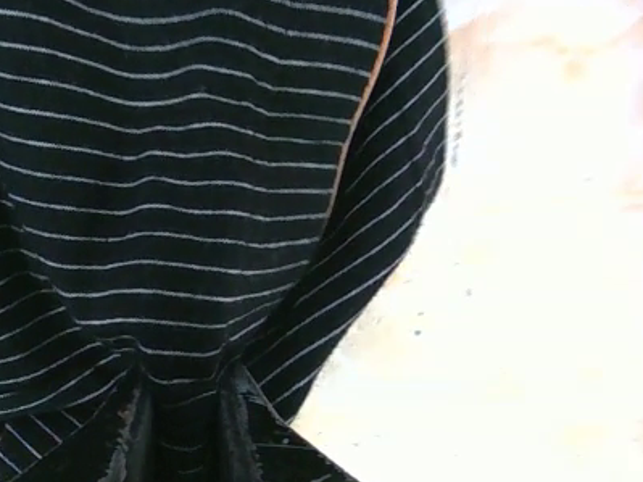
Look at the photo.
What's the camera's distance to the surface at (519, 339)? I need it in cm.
19.7 centimeters
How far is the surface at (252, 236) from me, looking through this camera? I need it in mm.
141 millimeters
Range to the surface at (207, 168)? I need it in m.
0.138 meters
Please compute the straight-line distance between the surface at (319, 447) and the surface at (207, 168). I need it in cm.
9.4 centimeters
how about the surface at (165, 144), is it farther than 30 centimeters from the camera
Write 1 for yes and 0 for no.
0
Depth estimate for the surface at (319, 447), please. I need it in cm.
19.4 centimeters
